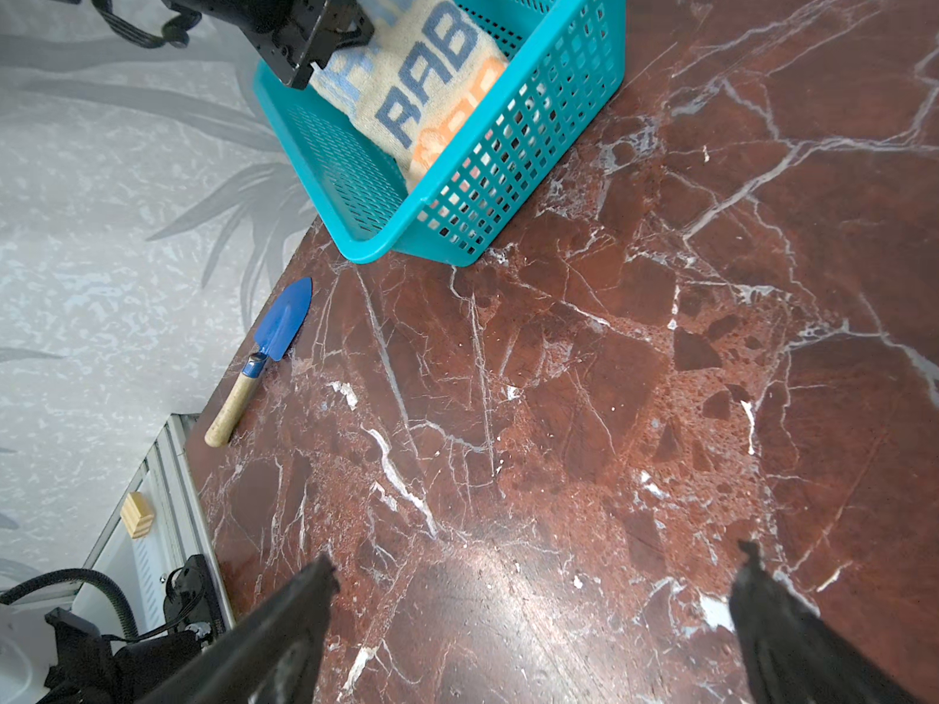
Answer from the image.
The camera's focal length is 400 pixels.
1. camera to the teal basket at x=526, y=150 distance pls
Roughly is fine.
280 mm.
2. pointing at the teal basket at x=526, y=150: required horizontal and vertical move
Roughly is fine.
Right: 4 mm; up: 80 mm.
